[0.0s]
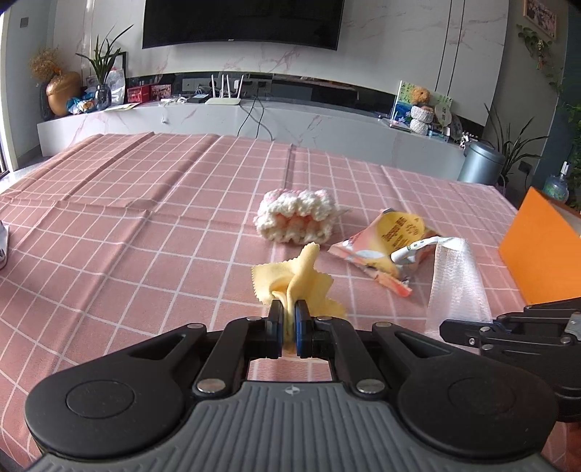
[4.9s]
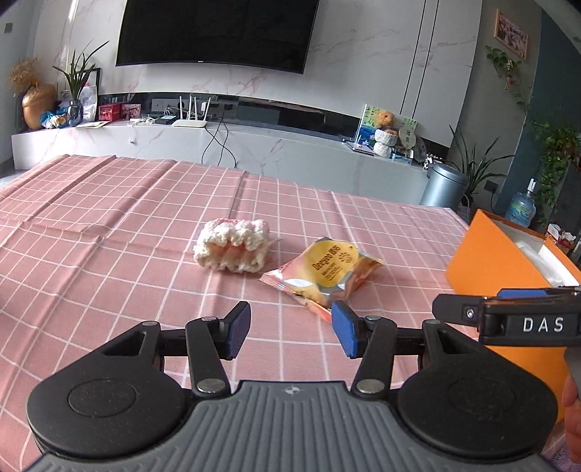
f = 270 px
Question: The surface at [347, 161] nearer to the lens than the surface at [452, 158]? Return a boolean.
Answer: true

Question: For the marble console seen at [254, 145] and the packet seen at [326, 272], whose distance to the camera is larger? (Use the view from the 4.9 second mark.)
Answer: marble console

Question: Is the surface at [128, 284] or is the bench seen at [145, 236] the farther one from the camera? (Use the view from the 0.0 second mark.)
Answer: bench seen at [145, 236]

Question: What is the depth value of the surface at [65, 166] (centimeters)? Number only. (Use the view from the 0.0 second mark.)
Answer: 38.6

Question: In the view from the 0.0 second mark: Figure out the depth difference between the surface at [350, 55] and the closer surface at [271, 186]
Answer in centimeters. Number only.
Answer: 90.4

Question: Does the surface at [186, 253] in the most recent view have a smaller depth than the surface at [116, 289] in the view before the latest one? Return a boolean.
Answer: false

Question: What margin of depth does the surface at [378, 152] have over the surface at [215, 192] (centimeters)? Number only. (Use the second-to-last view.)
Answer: 106.6

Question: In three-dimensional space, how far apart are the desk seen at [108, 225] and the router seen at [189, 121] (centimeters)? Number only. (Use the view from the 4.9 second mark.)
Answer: 131.0

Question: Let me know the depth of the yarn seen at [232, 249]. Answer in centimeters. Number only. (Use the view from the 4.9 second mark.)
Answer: 27.5

